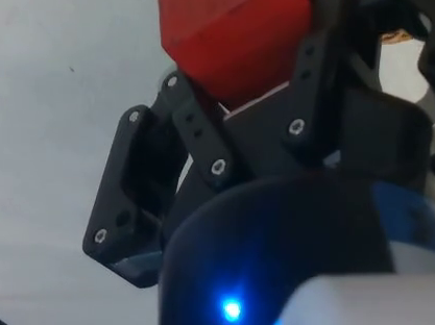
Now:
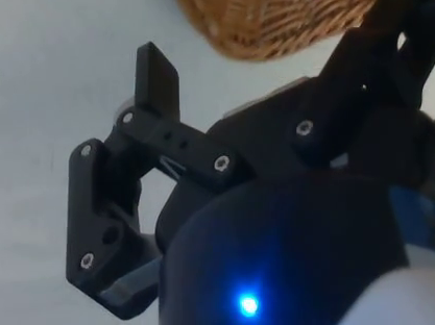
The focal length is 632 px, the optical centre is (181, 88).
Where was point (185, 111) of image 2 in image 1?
hidden
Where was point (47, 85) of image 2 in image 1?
[154, 48]
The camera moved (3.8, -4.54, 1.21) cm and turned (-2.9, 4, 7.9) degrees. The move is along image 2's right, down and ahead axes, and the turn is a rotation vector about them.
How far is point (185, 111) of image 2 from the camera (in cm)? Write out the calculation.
Match in image 1: hidden, so can't triangulate
Estimated depth ≈ 48.8 cm
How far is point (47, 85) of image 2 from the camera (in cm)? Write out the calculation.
Match in image 1: (154, 48)
Lens distortion: small
Corrected for the turn = (154, 48) rotated by (2.9, -4, -7.9) degrees = (102, 23)
Disparity in y = 23 − 85 = -62 px
Pixels from centre = 23 − 88 = -65 px
Depth = (focal length × move down − pixels from centre × move ahead) ÷ disparity = (632 × (-4.54) − (-65) × 1.21) ÷ (-62) = (-2869.28 − (-78.65)) ÷ (-62) = -2790.63 ÷ (-62) = 45.0 cm
